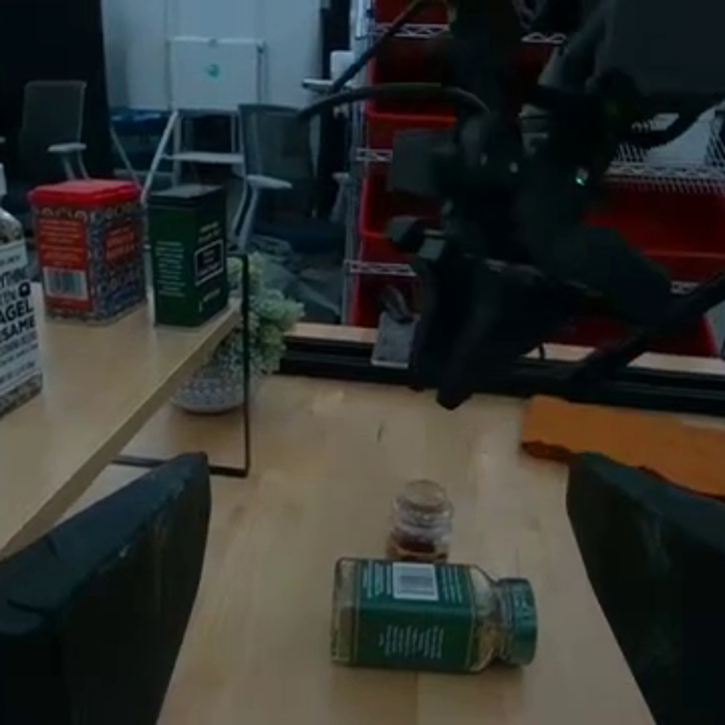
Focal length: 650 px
Check the length of the green-lidded jar at (x=429, y=617).
Answer: Roughly 10.5 cm.
Is the green-lidded jar at (x=429, y=617) small enough across to fit a 9 cm opening?
Answer: Yes.
